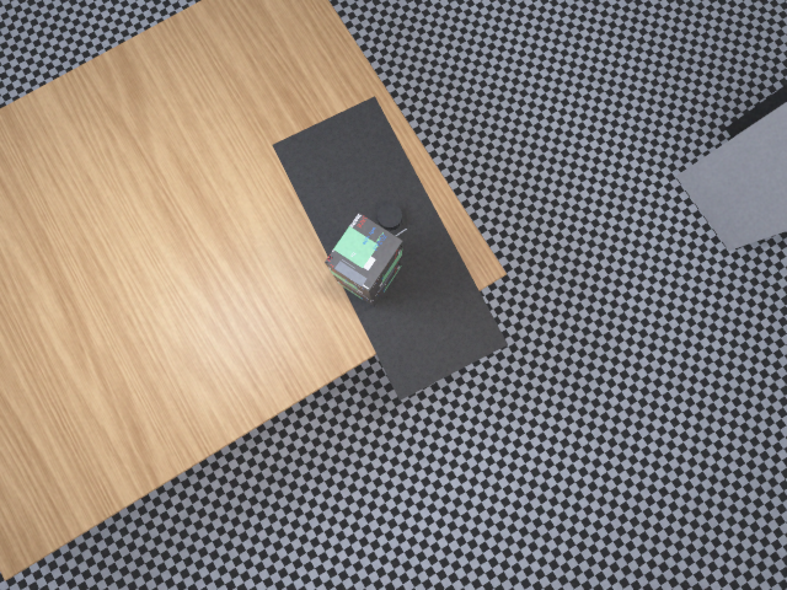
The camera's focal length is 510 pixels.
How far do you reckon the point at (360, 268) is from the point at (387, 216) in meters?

0.262 m

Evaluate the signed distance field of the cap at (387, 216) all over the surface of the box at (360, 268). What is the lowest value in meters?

0.049 m

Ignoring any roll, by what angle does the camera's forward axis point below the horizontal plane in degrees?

82 deg

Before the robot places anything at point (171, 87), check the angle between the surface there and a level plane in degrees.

0 deg

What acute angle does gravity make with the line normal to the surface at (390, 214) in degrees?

0 deg

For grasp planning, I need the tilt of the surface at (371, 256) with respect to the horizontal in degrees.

0 deg

